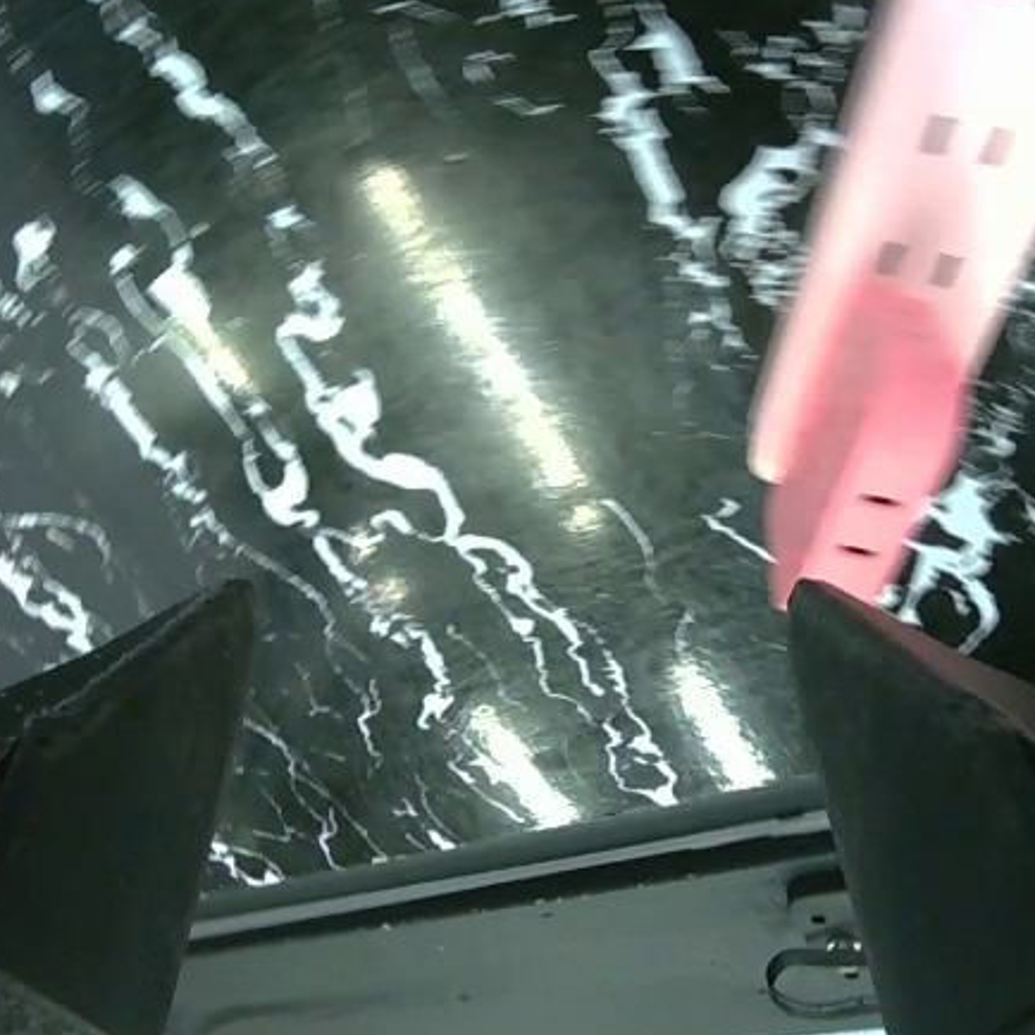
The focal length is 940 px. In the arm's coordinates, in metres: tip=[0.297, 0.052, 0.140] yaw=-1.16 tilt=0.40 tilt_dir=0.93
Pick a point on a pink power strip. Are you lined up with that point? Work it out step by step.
Pink power strip: pixel (974, 208)
Where the gripper would land: (617, 315)
Error right in the image ≈ 0.080 m
Error up in the image ≈ 0.040 m
Image right, in the arm's axes = (cos(yaw), sin(yaw)) = (cos(-1.16), sin(-1.16)) = (0.399, -0.917)
Image up, in the arm's axes = (-sin(yaw), cos(yaw)) = (0.917, 0.399)
Move = error right · image right + error up · image up = 0.080 · (0.399, -0.917) + 0.040 · (0.917, 0.399) = (0.069, -0.057) m
Goal = tip + move = (0.297, 0.052) + (0.069, -0.057) = (0.366, -0.005) m
Distance to move = √(0.069² + (-0.057)²) = 0.089 m
Lined up (within 0.02 m)? 0.089 ≥ 0.02, so no
